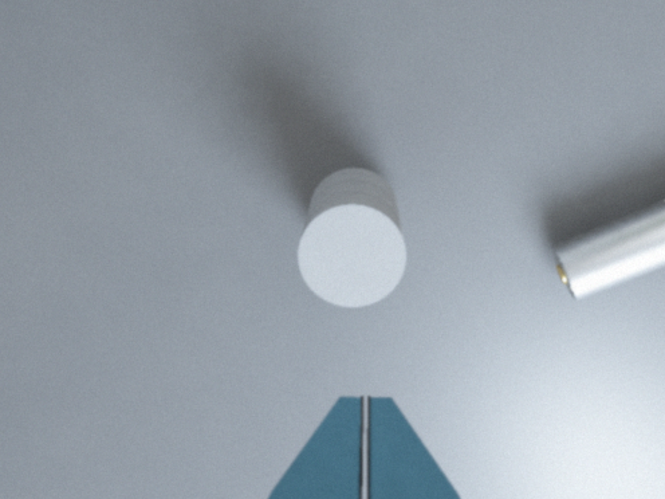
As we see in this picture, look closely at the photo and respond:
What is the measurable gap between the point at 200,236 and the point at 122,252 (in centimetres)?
2.9

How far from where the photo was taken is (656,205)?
0.261m

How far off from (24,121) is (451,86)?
14.8 centimetres

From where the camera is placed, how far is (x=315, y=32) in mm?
258

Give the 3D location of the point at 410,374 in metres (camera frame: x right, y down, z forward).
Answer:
(0.030, 0.048, 0.296)

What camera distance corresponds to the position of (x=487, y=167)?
0.270m

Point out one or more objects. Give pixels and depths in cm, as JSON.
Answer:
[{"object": "battery", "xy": [662, 234], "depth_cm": 25.4}, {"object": "cylinder", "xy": [353, 239], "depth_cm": 22.7}]

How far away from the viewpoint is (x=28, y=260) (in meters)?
0.288

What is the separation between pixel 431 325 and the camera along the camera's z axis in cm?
29.0

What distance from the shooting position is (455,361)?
0.294 m

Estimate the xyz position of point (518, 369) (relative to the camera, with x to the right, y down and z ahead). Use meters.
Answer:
(0.071, 0.046, 0.294)

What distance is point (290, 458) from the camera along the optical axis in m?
0.309

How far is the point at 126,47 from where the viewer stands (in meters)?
0.262
